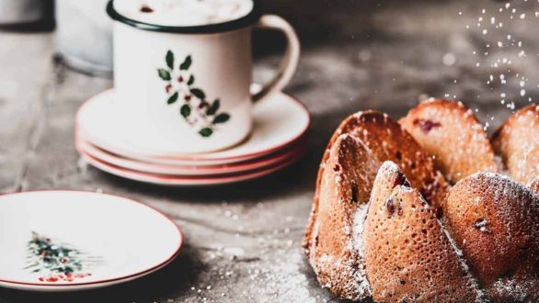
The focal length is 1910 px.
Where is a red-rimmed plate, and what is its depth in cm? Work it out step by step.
Pixel: (260, 141)
Endpoints: (78, 132), (306, 130)
Span in the image = √((306 - 78)² + (132 - 130)²) = 228 px
Physical span ≈ 15.6 cm
Depth = focal length · physical span / span in the image = 1910 · 15.6 / 228 = 130.7 cm
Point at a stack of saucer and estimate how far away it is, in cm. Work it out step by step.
Pixel: (192, 168)
Endpoints: (76, 148), (304, 144)
Span in the image = √((304 - 76)² + (148 - 144)²) = 228 px
Physical span ≈ 15.3 cm
Depth = focal length · physical span / span in the image = 1910 · 15.3 / 228 = 128.2 cm
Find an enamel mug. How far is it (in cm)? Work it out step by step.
Pixel: (192, 78)
Endpoints: (115, 89), (297, 63)
Span in the image = √((297 - 115)² + (89 - 63)²) = 184 px
Physical span ≈ 12.2 cm
Depth = focal length · physical span / span in the image = 1910 · 12.2 / 184 = 126.6 cm
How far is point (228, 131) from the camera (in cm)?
127.7
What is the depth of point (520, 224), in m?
1.09
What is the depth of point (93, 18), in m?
1.50
